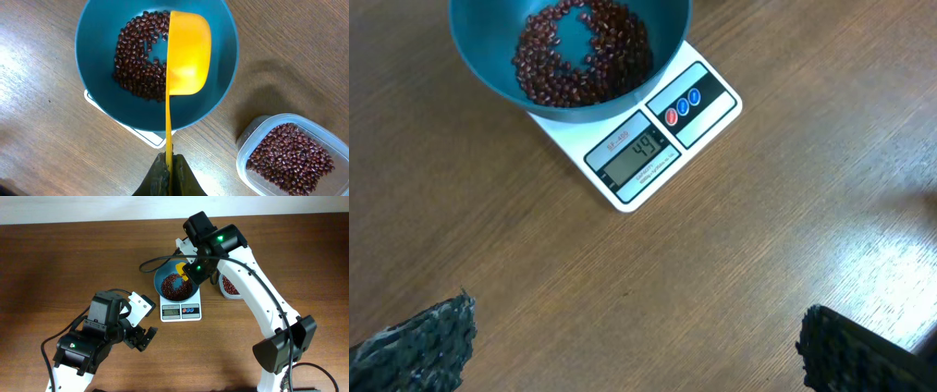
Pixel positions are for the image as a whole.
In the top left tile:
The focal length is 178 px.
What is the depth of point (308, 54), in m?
0.275
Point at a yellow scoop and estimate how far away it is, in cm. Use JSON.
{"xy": [188, 54], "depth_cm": 12.1}
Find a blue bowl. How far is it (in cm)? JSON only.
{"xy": [90, 51], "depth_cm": 20.2}
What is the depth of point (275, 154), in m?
0.272
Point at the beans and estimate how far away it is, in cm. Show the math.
Position in the image: (136, 60)
Opposite edges: (138, 96), (143, 13)
Size in pixels = √((143 − 138)² + (96 − 13)²) = 83 px
Actual size ≈ 11.1 cm
Distance = focal length × actual size ÷ size in pixels = 178 × 11.1 ÷ 83 = 23.8 cm
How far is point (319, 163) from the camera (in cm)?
27.0
